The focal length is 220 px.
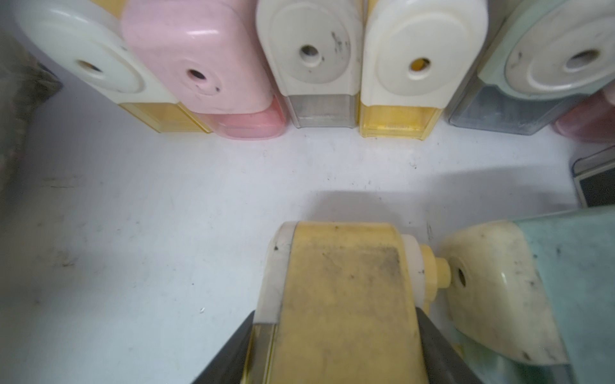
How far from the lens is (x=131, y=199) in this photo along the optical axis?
162 mm

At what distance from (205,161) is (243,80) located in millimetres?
80

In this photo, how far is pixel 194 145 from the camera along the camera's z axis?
170 millimetres

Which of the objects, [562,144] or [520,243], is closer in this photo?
[520,243]

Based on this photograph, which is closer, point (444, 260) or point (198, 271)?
point (444, 260)

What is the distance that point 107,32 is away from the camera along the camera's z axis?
0.318ft

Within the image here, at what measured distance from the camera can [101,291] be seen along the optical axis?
0.146 m

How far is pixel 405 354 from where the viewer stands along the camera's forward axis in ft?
0.247

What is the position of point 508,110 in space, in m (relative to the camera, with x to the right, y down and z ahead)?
(0.116, -0.047, 0.127)

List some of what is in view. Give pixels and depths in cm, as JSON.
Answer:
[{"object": "yellow sharpener", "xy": [343, 282], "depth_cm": 9.2}]

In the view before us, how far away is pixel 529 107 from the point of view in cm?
12.4

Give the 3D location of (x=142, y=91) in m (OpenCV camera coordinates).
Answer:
(-0.099, -0.057, 0.125)

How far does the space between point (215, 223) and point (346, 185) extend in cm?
9.6

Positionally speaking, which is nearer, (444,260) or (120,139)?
(444,260)

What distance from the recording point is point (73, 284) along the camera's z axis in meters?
0.149

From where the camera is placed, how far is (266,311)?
8.7cm

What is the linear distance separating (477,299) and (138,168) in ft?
0.766

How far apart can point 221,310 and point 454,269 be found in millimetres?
138
